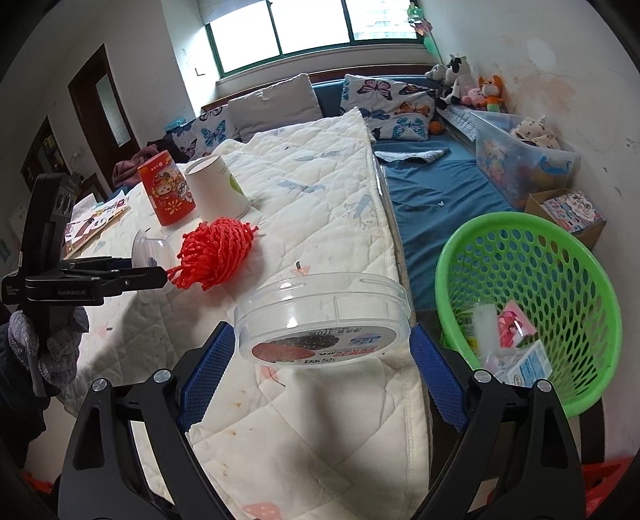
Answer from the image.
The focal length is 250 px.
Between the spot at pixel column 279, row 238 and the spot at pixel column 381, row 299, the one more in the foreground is the spot at pixel column 381, row 299.
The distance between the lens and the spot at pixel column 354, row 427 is 12.1 cm.
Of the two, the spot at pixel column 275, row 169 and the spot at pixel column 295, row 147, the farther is the spot at pixel column 295, row 147.
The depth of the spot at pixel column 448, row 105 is 113.1 cm.
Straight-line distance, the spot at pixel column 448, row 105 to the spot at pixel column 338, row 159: 129.7 cm.
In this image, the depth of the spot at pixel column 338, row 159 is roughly 37.8 cm.
